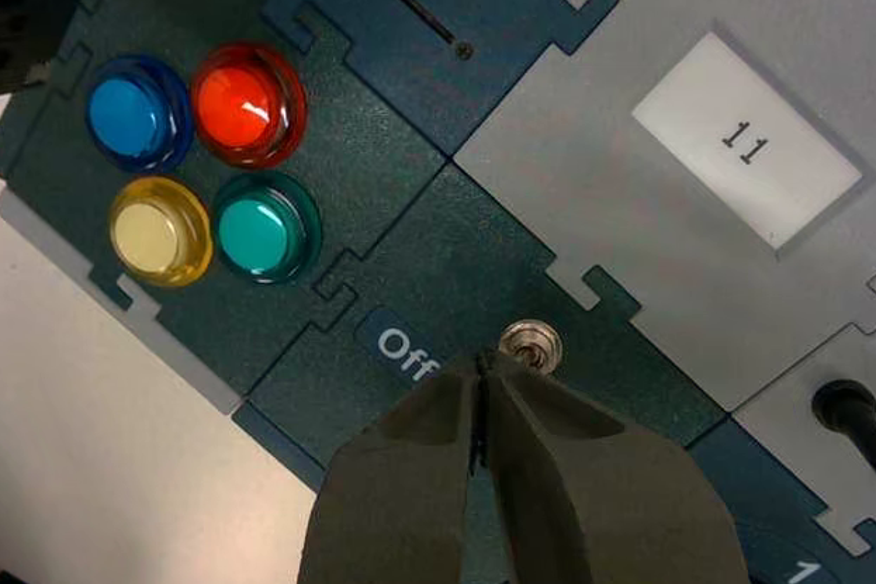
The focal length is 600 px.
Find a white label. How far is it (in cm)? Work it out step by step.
Position in the image: (715, 114)
Edges: (671, 72), (820, 213)
Size in the image = sqrt((820 - 671)^2 + (213 - 72)^2) = 205 px
Real size ≈ 4.7 cm
Distance = focal length * real size / size in the image = 600 * 4.7 / 205 = 13.8 cm
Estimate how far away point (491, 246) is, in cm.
15.4
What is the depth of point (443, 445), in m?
0.087
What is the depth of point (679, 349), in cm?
15.1
